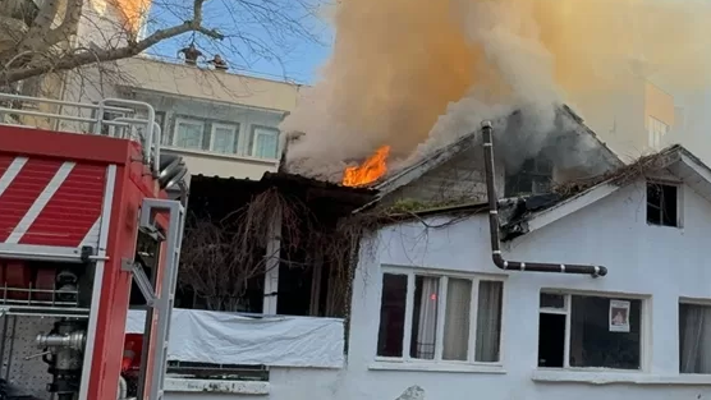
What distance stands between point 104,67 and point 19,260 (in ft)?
31.7

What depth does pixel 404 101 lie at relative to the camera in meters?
17.3

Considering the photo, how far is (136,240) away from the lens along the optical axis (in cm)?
485

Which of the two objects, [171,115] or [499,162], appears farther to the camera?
[171,115]

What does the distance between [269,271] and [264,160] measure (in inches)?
541

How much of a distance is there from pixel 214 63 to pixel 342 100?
5321 millimetres

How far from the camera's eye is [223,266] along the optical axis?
409 inches

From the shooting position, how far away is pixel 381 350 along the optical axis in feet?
33.6

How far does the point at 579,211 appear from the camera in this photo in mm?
10700

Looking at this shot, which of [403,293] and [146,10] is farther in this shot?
[146,10]

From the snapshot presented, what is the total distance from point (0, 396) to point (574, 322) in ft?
27.2

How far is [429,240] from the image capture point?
10.3 m

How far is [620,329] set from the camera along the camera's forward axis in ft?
35.3

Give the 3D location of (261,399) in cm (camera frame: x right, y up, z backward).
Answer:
(-115, -261, -967)

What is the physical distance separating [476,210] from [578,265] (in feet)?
6.08

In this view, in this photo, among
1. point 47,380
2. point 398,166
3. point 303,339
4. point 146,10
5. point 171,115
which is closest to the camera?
point 47,380

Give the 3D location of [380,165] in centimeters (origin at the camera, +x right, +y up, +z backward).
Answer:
(63, 75, -1583)

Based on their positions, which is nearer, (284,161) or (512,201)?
(512,201)

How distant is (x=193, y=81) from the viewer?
23243mm

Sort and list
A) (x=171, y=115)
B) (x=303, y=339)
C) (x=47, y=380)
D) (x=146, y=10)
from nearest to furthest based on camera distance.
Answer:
(x=47, y=380) < (x=303, y=339) < (x=146, y=10) < (x=171, y=115)

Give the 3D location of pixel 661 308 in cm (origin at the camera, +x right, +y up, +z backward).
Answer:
(493, -176, -1073)

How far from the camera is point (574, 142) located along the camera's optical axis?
14908 mm

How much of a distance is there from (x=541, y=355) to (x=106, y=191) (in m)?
7.86
